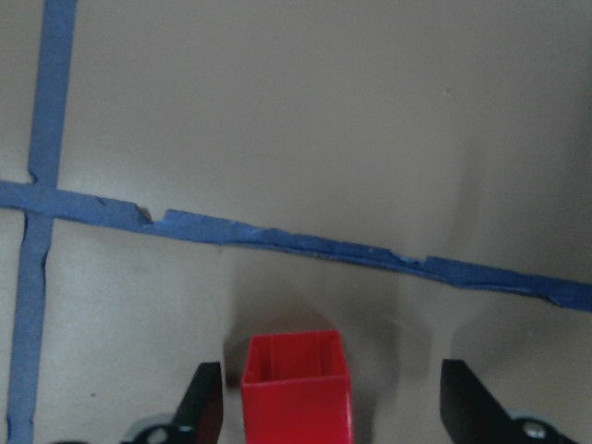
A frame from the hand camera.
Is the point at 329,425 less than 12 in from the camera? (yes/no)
Yes.
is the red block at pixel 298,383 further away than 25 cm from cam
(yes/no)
No.
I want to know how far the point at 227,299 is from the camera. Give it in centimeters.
About 15.0 cm.
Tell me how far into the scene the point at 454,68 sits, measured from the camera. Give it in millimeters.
About 140 mm.
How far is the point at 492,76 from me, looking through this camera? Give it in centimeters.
About 14.1 cm.
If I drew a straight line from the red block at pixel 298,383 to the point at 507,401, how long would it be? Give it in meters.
About 0.088 m.
